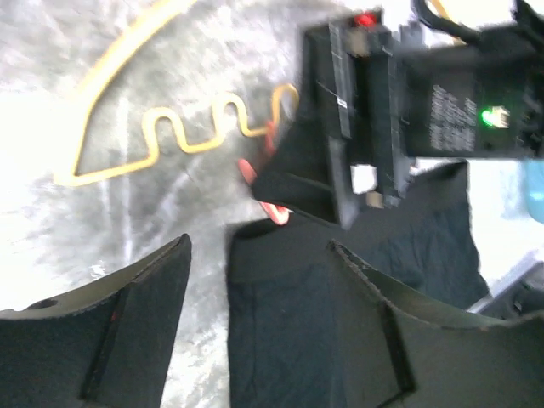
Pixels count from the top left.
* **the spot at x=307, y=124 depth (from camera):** 17.5 cm
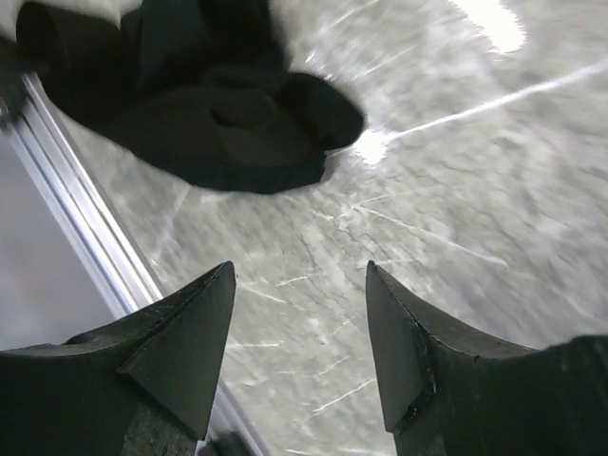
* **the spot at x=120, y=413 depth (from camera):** 6.3 cm
